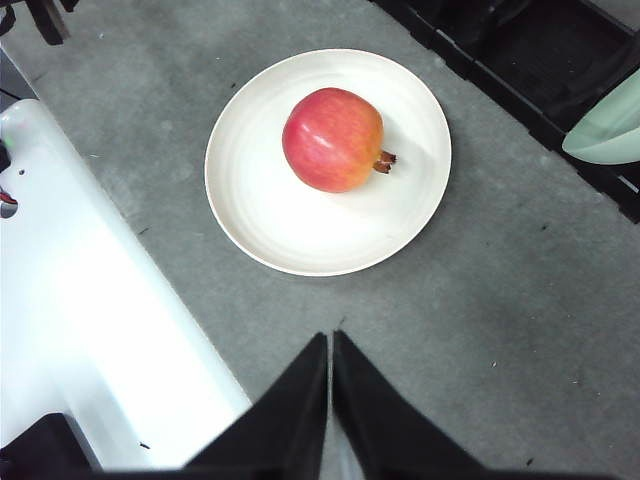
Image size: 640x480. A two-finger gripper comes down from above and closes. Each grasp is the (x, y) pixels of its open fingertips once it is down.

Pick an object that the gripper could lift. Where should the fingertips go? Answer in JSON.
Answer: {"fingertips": [[276, 156], [394, 130]]}

